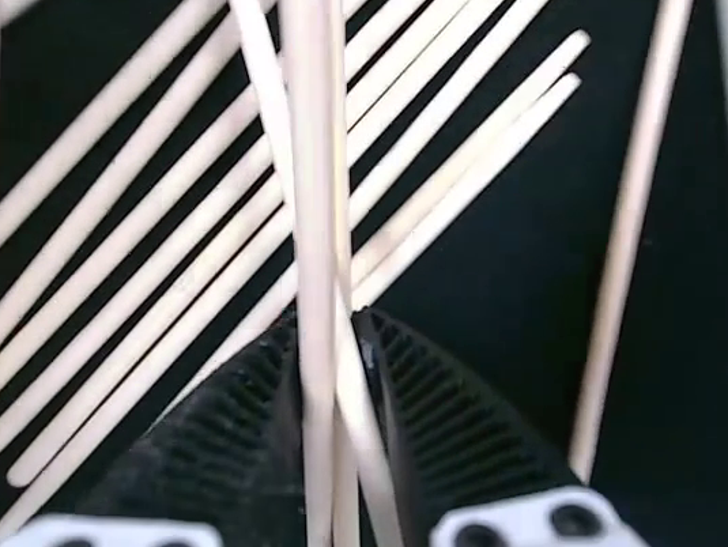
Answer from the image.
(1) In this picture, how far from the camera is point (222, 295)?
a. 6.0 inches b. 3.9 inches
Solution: a
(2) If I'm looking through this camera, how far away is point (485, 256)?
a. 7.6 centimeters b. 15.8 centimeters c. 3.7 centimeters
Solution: b
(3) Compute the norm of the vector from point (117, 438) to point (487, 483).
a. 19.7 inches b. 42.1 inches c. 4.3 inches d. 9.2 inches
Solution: c
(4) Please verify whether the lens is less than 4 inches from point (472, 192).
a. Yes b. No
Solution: b
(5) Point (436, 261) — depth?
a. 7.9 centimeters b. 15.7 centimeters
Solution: b
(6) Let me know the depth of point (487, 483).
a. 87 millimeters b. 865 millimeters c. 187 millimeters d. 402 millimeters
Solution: a
